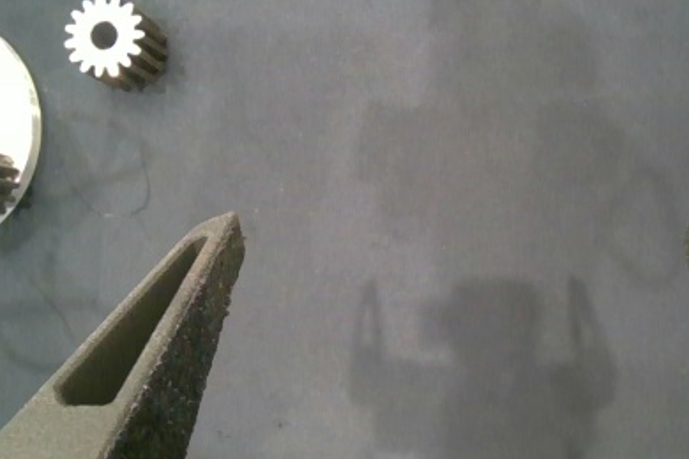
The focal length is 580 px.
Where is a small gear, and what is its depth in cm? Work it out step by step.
Pixel: (117, 43)
Opposite edges: (99, 78), (135, 7)
Size in the image = √((135 − 99)² + (78 − 7)²) = 80 px
Real size ≈ 4.0 cm
Depth = focal length × real size / size in the image = 580 × 4.0 / 80 = 29.0 cm
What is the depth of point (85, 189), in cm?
31.4
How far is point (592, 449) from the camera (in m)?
0.286
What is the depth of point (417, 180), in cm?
29.8
